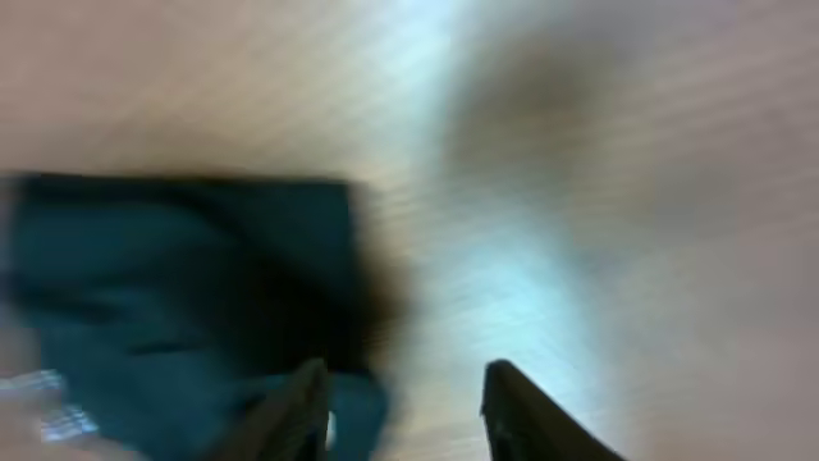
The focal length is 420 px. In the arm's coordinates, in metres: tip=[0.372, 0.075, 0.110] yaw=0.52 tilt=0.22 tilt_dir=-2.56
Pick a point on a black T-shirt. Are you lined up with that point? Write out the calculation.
Black T-shirt: pixel (166, 295)
Going straight down, the gripper lands at: (460, 200)
Offset right in the picture ≈ -0.141 m
Offset up in the picture ≈ -0.049 m
Picture right, in the arm's axes = (cos(yaw), sin(yaw)) = (cos(0.52), sin(0.52)) = (0.868, 0.497)
Picture up, in the arm's axes = (-sin(yaw), cos(yaw)) = (-0.497, 0.868)
Move = offset right × picture right + offset up × picture up = -0.141 × (0.868, 0.497) + (-0.049) × (-0.497, 0.868) = (-0.098, -0.113) m
New position = tip + move = (0.372, 0.075) + (-0.098, -0.113) = (0.274, -0.038) m
Distance to move = √((-0.098)² + (-0.113)²) = 0.150 m
Lined up (within 0.02 m)? 0.150 ≥ 0.02, so no
